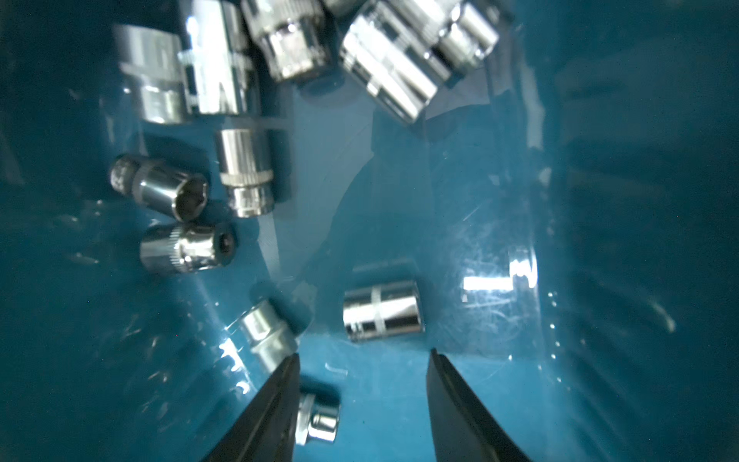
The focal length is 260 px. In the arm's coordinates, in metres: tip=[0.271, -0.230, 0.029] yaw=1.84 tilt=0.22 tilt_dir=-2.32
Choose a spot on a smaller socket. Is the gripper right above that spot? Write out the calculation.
Smaller socket: at (320, 419)
Where the gripper would land: (368, 341)
Gap right in the image ≈ -0.022 m
Gap up in the image ≈ -0.038 m
Image right, in the arm's axes = (cos(yaw), sin(yaw)) = (cos(1.84), sin(1.84)) = (-0.266, 0.964)
Image up, in the arm's axes = (-sin(yaw), cos(yaw)) = (-0.964, -0.266)
Move = gap right × image right + gap up × image up = -0.022 × (-0.266, 0.964) + (-0.038) × (-0.964, -0.266) = (0.042, -0.011) m
Target = tip + move = (0.271, -0.230) + (0.042, -0.011) = (0.313, -0.241) m
Distance to move = √(0.042² + (-0.011)²) = 0.043 m
Lined up (within 0.02 m)? 0.043 ≥ 0.02, so no
